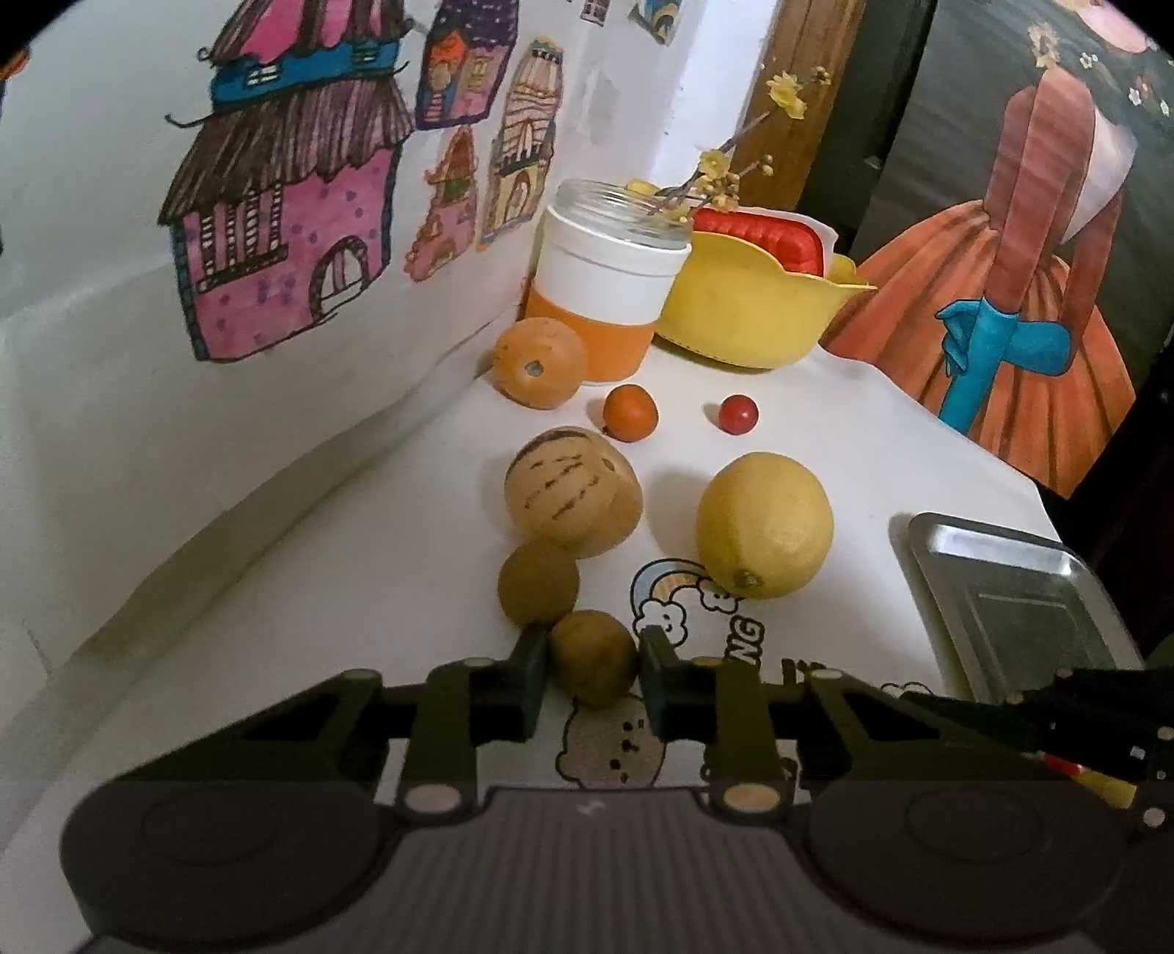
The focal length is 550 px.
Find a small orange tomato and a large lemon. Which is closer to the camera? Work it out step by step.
Small orange tomato: at (630, 412), depth ≈ 26.9 cm
Large lemon: at (763, 525), depth ≈ 18.6 cm
Compare the depths: 18.6 < 26.9
Closer to the camera: large lemon
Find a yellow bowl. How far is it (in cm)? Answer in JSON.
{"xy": [756, 309], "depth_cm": 32.9}
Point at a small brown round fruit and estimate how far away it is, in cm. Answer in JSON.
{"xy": [593, 657], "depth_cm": 14.4}
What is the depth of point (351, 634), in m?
0.156
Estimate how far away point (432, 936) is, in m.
0.037
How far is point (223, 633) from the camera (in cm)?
13.8
